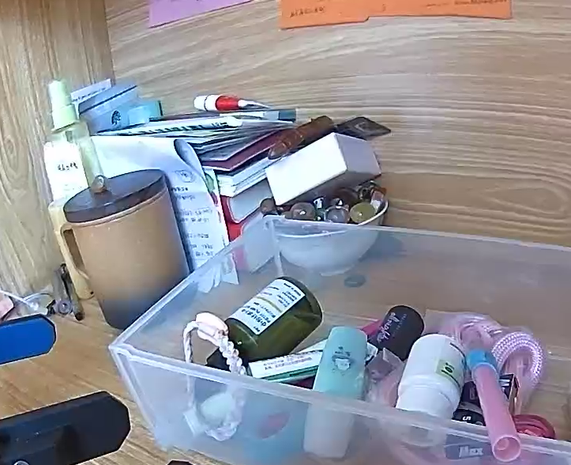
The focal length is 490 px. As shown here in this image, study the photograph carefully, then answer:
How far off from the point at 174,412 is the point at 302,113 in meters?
0.314

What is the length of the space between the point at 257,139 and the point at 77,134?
0.167m

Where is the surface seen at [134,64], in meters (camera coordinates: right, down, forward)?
(-0.195, -0.211, 0.566)

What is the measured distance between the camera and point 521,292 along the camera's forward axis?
27.7 cm

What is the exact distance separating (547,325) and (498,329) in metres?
0.041

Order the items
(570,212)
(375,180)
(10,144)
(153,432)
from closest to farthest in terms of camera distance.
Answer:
(153,432) < (570,212) < (375,180) < (10,144)

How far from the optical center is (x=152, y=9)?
0.516 meters

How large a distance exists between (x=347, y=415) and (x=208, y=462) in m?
0.121

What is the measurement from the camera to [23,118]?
49.3cm

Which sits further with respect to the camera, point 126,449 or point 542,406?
point 126,449

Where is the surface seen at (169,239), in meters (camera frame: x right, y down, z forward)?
(-0.096, 0.003, 0.396)

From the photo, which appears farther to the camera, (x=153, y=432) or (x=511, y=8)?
(x=511, y=8)

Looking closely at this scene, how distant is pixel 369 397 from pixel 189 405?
0.301ft

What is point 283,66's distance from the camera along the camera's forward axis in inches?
18.11

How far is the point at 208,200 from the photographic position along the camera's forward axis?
0.416 m

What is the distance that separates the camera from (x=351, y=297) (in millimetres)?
350

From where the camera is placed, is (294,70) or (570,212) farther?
(294,70)

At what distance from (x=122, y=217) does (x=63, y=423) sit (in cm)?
25.5

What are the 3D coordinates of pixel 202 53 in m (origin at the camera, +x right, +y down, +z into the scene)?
(-0.098, -0.195, 0.506)

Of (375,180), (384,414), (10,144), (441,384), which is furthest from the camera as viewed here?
(10,144)

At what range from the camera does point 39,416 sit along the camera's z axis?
4.67 inches

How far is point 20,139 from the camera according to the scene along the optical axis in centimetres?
49.4

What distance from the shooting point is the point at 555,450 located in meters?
0.132
